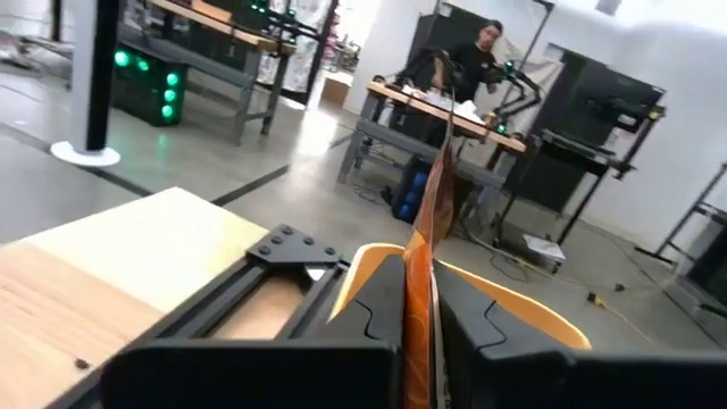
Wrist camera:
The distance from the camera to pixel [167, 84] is 8.9 feet.
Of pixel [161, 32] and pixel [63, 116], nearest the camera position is pixel [63, 116].
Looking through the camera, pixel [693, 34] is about 12.1 feet away.
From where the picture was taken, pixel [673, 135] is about 12.7 feet away.
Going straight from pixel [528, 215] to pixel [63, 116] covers 12.7 feet.
